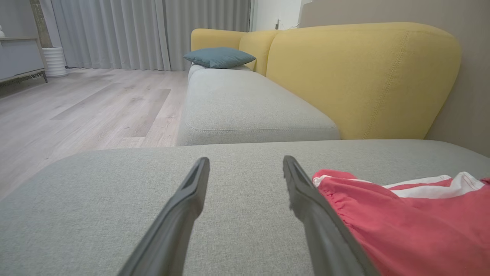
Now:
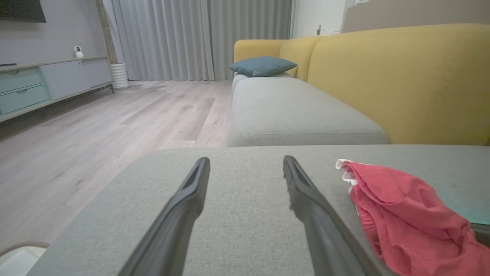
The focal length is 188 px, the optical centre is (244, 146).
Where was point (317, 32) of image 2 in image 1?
[276, 26]
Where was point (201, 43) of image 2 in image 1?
[154, 29]
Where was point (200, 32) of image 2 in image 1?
[153, 17]
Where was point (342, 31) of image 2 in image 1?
[299, 26]
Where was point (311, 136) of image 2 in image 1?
[267, 132]
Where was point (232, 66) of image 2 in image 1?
[188, 55]
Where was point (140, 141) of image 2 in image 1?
[75, 139]
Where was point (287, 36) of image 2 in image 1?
[247, 29]
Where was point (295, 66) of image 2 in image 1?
[254, 59]
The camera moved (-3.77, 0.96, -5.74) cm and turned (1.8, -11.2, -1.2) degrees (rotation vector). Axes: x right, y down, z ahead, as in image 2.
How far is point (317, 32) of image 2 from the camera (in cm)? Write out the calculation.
In image 1: (276, 26)
Lens distortion: small
Without the rotation = (276, 26) rotated by (-1.8, 11.2, 1.2) degrees = (317, 29)
Parallax in y = 29 − 32 = -3 px, too small to triangulate
Depth by eye ≈ 206.8 cm
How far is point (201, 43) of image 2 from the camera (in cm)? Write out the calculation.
In image 1: (154, 29)
Lens distortion: small
Without the rotation = (154, 29) rotated by (-1.8, 11.2, 1.2) degrees = (199, 43)
Parallax in x = 199 − 201 = -2 px, too small to triangulate
Depth by eye ≈ 331.9 cm
